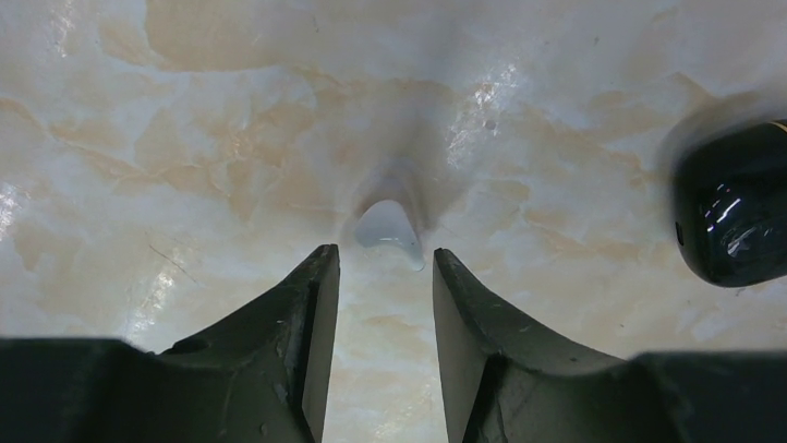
**Question:** Is the small glossy black case at (752, 193) less than 0.05 meters away from the gripper tips or not? True or false?
**Answer:** False

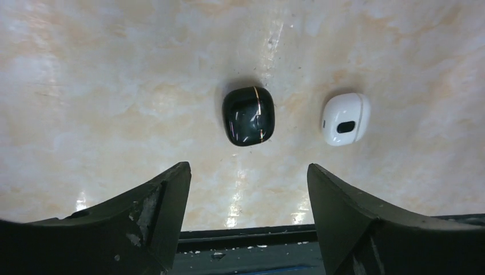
**Question:** Is the glossy black oval case at (248, 106) less than 0.1 meters away from the gripper tips or not? True or false?
**Answer:** True

